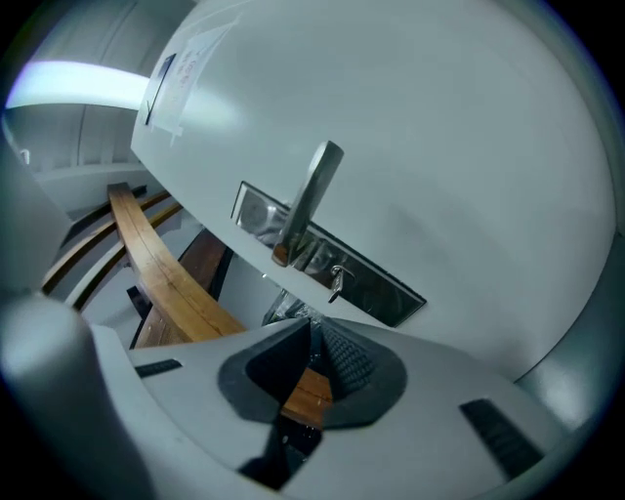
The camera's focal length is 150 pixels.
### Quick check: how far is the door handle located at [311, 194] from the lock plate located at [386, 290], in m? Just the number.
0.168

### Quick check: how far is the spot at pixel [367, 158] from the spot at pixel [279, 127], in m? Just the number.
0.128

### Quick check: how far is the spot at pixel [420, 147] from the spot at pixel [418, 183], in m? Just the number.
0.043

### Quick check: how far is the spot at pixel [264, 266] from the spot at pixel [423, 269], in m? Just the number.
0.252

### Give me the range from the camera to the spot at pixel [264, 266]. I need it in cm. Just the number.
25.5

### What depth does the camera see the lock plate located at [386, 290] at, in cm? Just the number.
19.6

